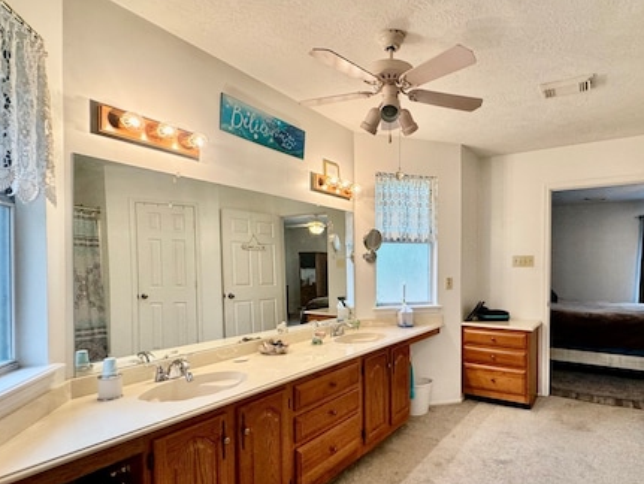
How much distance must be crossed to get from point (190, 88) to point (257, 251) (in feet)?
3.27

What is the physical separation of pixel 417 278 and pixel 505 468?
5.91 feet

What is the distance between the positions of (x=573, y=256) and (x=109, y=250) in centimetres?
695

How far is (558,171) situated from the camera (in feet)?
11.8

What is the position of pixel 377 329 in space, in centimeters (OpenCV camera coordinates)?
(49, 76, 320)

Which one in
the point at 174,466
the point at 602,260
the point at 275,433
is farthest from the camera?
the point at 602,260

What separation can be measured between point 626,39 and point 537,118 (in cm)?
110

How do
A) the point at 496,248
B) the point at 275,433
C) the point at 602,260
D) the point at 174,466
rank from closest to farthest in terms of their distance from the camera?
the point at 174,466, the point at 275,433, the point at 496,248, the point at 602,260

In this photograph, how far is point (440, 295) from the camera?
11.6 feet

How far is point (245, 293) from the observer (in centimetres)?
256

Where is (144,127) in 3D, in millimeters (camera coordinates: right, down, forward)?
(-832, -540, 2100)

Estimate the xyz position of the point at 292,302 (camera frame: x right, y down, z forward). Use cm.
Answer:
(-19, 46, 286)

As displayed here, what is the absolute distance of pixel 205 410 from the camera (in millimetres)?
1549

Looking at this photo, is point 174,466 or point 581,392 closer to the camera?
point 174,466

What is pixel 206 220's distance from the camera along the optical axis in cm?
238

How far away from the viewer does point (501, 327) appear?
11.0 ft

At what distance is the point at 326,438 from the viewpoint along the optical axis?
7.09 ft

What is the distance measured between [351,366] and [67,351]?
1422 millimetres

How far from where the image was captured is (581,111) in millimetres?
2771

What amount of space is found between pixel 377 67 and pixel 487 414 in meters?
2.96

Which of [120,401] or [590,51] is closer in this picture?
[120,401]

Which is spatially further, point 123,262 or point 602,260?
point 602,260

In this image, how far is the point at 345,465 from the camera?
228 centimetres
